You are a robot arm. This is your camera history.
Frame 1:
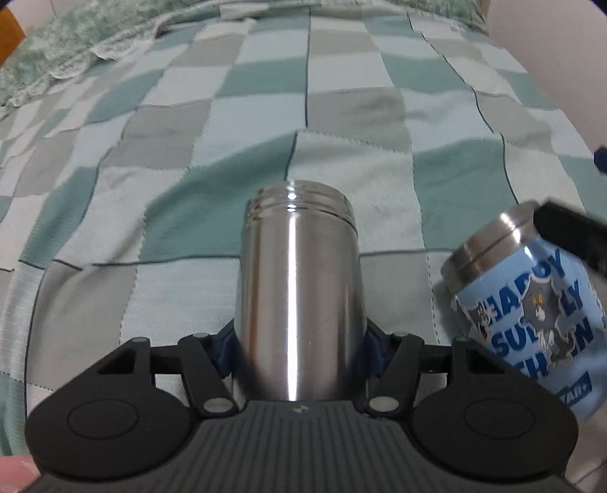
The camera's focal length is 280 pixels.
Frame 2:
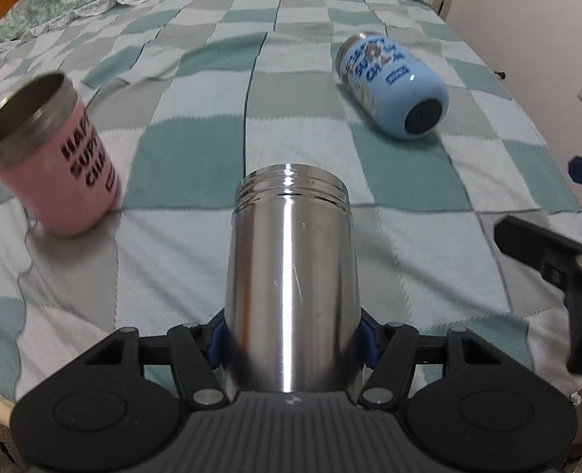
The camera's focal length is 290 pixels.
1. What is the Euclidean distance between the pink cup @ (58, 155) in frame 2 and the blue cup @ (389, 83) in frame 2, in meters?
roughly 0.252 m
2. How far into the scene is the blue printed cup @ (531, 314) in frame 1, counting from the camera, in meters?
The camera is 0.089 m from the blue printed cup @ (531, 314) in frame 1.
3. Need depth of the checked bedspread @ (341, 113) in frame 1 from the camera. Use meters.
Looks like 0.234 m.
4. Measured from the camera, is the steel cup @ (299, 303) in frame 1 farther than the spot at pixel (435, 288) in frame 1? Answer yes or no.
no
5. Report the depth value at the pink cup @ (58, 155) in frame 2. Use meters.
I'd say 0.128 m.
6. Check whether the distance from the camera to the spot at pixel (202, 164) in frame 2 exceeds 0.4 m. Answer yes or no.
no
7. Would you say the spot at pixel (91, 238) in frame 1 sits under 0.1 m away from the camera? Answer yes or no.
no
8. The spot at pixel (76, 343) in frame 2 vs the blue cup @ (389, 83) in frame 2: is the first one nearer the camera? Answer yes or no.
yes
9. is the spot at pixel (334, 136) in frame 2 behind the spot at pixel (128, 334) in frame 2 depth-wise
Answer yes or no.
yes
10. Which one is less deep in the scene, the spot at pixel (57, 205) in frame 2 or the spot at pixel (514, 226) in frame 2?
The spot at pixel (514, 226) in frame 2 is closer.
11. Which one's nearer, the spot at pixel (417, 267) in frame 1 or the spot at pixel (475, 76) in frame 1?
The spot at pixel (417, 267) in frame 1 is nearer the lens.
